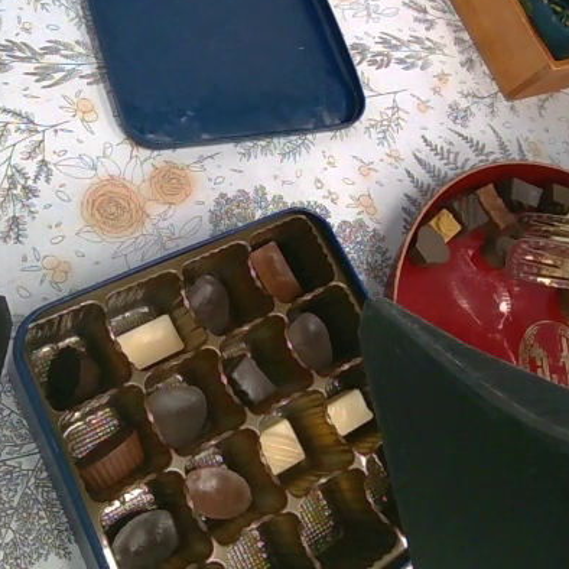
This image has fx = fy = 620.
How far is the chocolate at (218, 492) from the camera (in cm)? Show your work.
Real size ≈ 2.5 cm
Edge pixels: (218, 467), (218, 519)
Apparent size = 519 − 467 = 52 px
Depth = focal length × real size ÷ apparent size = 620 × 2.5 ÷ 52 = 29.8 cm
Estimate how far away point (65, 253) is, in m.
0.356
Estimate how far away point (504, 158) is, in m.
0.493
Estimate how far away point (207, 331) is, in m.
0.328
